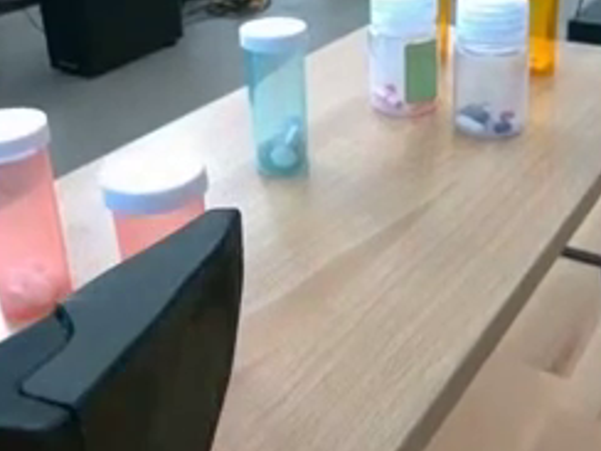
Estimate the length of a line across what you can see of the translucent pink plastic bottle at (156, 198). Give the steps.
True size ≈ 2.5 cm
Edge pixels: (111, 209), (205, 188)
Size in the image = √((205 - 111)² + (209 - 188)²) = 96 px
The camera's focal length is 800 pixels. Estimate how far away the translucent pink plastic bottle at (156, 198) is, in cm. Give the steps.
Distance from the camera = focal length · true size / size in the image = 800 · 2.5 / 96 = 20.8 cm
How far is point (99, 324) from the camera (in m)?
0.071
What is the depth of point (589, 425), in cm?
39.2
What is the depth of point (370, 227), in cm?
29.3
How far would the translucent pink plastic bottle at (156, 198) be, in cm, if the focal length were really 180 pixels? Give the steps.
Distance from the camera = focal length · true size / size in the image = 180 · 2.5 / 96 = 4.7 cm
